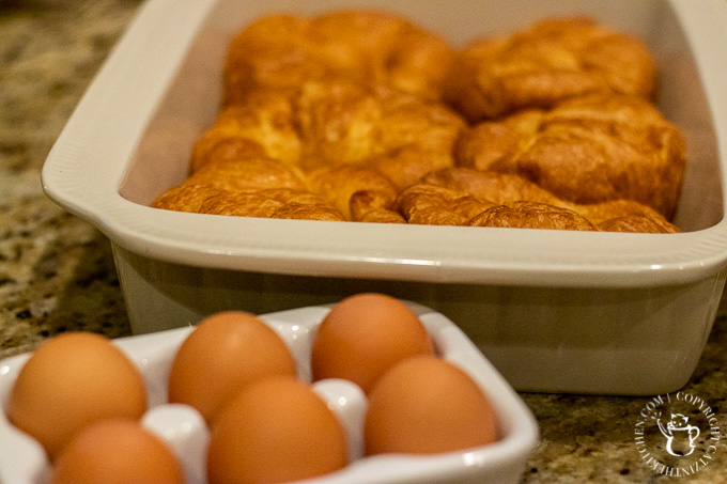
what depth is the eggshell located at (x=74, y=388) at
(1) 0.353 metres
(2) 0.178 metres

1

